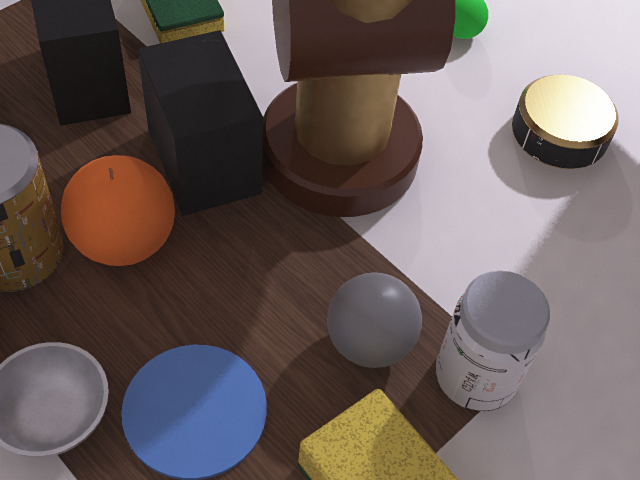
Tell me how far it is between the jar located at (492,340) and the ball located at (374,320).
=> about 8.3 centimetres
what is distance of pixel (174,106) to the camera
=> about 66.0 centimetres
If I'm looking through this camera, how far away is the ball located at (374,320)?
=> about 60.3 centimetres
